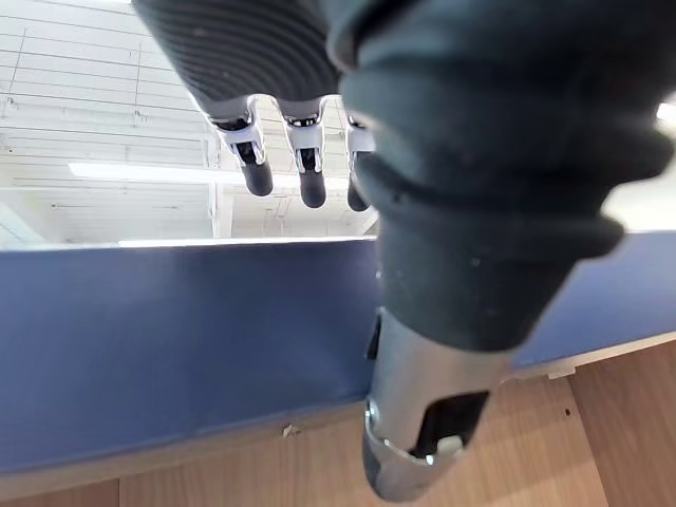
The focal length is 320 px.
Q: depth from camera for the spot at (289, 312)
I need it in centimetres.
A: ~11.1 cm.
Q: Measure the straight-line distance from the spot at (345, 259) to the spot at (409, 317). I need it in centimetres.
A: ~6.5 cm.
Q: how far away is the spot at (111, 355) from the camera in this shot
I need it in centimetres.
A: ~9.1 cm.
